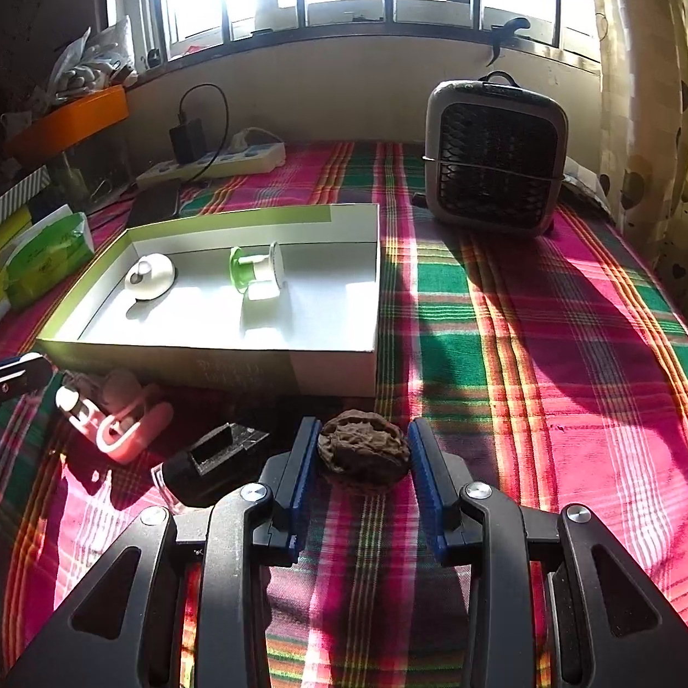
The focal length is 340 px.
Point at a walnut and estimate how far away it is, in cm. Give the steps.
Location: (364, 450)
Endpoints: (364, 411), (364, 488)
Apparent size = 488 − 411 = 77 px
Physical size ≈ 2.5 cm
Distance from the camera = focal length × physical size ÷ apparent size = 340 × 2.5 ÷ 77 = 11.0 cm
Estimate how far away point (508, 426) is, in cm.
15.5
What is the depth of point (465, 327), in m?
0.20
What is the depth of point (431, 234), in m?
0.28
